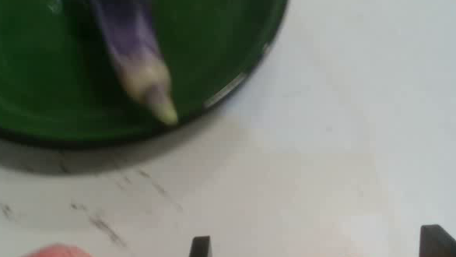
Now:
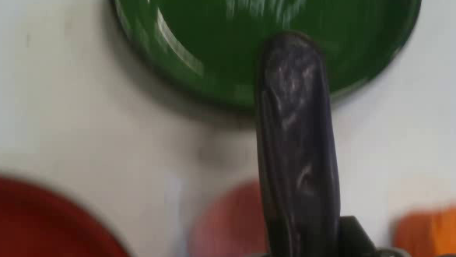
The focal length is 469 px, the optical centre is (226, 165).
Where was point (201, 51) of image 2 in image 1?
[13, 76]
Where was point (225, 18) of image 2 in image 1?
[49, 33]
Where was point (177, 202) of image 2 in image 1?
out of view
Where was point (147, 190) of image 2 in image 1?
out of view
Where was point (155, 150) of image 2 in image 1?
out of view
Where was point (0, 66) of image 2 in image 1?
out of view
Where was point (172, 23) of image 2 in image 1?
out of view
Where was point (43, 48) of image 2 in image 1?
out of view
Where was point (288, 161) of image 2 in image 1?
out of view
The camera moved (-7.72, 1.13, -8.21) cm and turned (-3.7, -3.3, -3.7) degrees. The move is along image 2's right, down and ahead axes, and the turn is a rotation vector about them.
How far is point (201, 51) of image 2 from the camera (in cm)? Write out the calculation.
Same point in image 1: (13, 76)
Lens distortion: small
Corrected for the turn = (13, 76) rotated by (3.7, 3.3, 3.7) degrees = (49, 34)
Shift in x = 49 − 201 = -152 px
Pixels from centre = 49 − 226 = -177 px
Depth = (focal length × move right − pixels from centre × move ahead) ÷ shift = (469 × (-7.72) − (-177) × (-8.21)) ÷ (-152) = (-3620.68 − 1453.17) ÷ (-152) = -5073.85 ÷ (-152) = 33.4 cm
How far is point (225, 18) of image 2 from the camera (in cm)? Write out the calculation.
Same point in image 1: (49, 33)
Lens distortion: small
Corrected for the turn = (49, 33) rotated by (3.7, 3.3, 3.7) degrees = (86, -8)
Shift in x = 86 − 225 = -139 px
Pixels from centre = 86 − 226 = -140 px
Depth = (focal length × move right − pixels from centre × move ahead) ÷ shift = (469 × (-7.72) − (-140) × (-8.21)) ÷ (-139) = (-3620.68 − 1149.4) ÷ (-139) = -4770.08 ÷ (-139) = 34.3 cm
